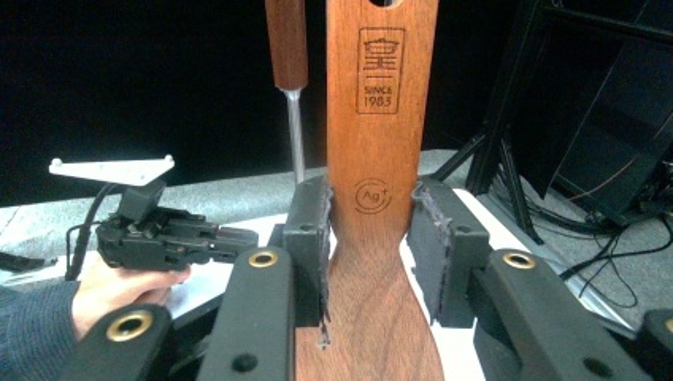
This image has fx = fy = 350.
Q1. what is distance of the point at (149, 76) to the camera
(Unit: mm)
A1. Its depth is about 1049 millimeters.

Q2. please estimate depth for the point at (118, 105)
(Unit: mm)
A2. Approximately 1074 millimeters.

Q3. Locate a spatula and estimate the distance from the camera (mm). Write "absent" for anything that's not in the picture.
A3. (381, 135), 85 millimeters

